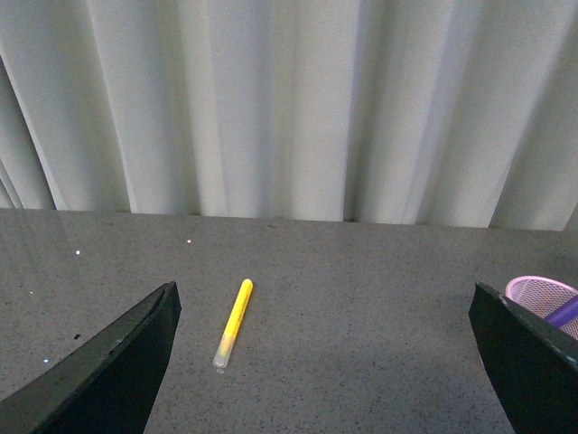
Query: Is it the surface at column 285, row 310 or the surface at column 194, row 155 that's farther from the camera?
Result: surface at column 194, row 155
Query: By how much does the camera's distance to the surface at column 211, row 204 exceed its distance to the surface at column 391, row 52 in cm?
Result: 13.1
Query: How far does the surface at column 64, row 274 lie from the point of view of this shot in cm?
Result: 51.2
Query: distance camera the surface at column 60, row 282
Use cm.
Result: 49.7
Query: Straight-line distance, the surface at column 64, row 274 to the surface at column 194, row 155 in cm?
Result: 27.1
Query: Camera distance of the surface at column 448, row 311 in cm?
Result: 47.7
